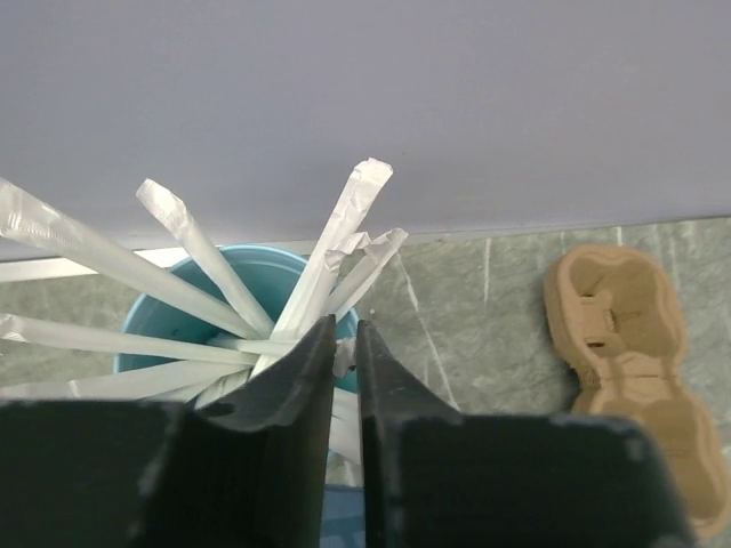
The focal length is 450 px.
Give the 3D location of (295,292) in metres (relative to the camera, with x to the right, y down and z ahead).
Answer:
(-0.031, 0.007, 0.202)

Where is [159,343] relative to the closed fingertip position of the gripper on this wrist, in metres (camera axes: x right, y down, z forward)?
(-0.079, 0.010, 0.034)

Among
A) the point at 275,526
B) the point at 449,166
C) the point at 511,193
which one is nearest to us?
the point at 275,526

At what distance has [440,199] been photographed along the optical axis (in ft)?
1.175

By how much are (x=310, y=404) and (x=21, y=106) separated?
0.694 ft

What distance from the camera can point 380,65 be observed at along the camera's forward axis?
216 mm

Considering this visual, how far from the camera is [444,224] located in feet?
1.323

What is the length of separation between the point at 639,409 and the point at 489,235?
0.187 meters

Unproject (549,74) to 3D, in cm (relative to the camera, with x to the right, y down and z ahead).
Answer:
(10.1, -11.0, 24.1)

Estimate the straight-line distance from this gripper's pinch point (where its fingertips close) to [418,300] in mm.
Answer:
241

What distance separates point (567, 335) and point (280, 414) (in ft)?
1.025

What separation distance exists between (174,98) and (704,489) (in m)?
0.417

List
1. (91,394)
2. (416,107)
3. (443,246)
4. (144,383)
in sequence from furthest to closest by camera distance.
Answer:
(443,246) > (416,107) > (144,383) > (91,394)

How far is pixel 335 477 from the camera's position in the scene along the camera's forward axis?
0.322 metres

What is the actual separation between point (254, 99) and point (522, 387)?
0.302m

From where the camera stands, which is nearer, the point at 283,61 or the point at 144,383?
the point at 144,383

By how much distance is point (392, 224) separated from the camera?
386 mm

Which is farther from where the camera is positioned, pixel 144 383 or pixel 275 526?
pixel 144 383

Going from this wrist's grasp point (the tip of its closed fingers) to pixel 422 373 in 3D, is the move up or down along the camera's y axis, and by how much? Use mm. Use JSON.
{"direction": "down", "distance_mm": 61}

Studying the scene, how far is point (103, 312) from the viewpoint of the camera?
1.091 feet

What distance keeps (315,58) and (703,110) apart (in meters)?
0.268

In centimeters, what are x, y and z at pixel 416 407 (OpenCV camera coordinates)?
(0.9, 2.3, 7.9)

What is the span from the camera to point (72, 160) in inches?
9.60

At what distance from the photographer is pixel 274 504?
0.062 m

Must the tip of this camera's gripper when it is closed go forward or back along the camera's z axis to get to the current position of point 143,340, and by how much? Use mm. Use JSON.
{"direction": "forward", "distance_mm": 27}

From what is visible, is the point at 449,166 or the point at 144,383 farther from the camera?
the point at 449,166

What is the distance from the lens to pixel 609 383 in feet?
1.064
